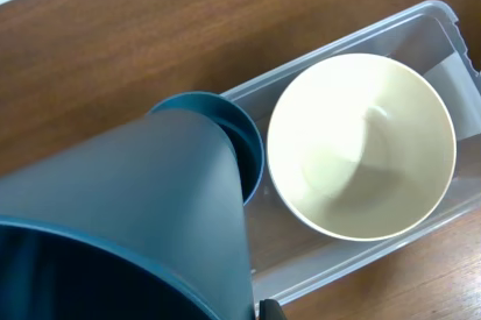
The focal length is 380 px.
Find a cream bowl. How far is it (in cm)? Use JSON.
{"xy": [361, 137], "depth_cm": 39.7}
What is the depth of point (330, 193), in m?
0.39
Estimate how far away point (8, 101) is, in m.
0.43
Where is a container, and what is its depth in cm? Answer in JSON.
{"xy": [301, 260], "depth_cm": 41.6}
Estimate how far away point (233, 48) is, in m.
0.44
